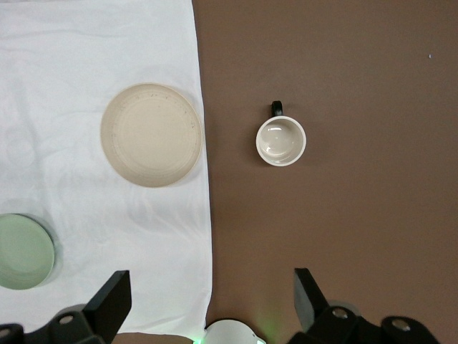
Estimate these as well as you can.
### In the sentence 'the plate located at (150, 129) is ___ than the cup', which word makes the sentence true, bigger or smaller?
A: bigger
B: smaller
A

### A person stands in front of the camera, facing it. Which of their hands, right or left, is nearer to the plate located at (150, 129)?
A: right
B: left
A

### If you counted objects on each side of the photo's vertical midline, which side's count, left or right, would include the plate located at (150, 129)?
A: left
B: right
A

